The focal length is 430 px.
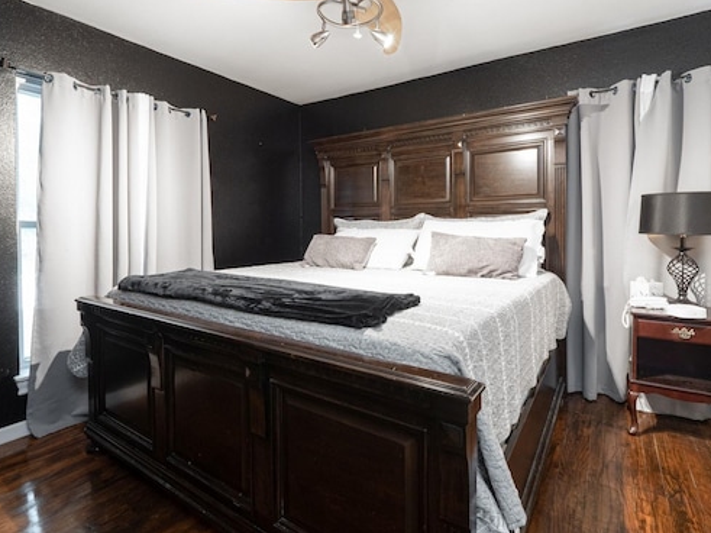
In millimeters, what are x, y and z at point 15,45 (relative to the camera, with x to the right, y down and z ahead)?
(-1934, -1257, 2335)

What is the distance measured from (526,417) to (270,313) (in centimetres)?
117

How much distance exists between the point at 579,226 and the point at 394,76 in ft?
6.34

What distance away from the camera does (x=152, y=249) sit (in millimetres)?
3002

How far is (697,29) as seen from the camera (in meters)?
2.58

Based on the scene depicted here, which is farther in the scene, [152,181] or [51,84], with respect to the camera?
[152,181]

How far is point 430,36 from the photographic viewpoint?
2.86 m

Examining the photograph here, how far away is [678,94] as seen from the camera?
103 inches

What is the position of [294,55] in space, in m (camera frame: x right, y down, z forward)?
(-0.46, -1.59, 3.14)

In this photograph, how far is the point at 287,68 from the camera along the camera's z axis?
3401mm

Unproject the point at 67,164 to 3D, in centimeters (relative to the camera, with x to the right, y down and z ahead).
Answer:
(-173, -62, 252)

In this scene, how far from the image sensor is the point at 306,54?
3.11 m

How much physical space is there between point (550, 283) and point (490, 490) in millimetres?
1712

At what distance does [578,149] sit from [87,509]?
3.44 meters

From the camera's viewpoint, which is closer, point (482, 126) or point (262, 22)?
point (262, 22)

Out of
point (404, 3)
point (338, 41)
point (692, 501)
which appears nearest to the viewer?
point (692, 501)

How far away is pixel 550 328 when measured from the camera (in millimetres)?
2441

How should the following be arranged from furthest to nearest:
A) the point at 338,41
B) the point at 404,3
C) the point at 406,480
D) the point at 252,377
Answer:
the point at 338,41
the point at 404,3
the point at 252,377
the point at 406,480

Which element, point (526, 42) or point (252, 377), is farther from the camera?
point (526, 42)

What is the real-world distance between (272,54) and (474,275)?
217cm

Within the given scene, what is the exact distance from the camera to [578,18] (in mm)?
2604

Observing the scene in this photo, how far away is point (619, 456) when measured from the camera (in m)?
2.24

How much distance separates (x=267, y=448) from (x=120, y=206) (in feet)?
6.65
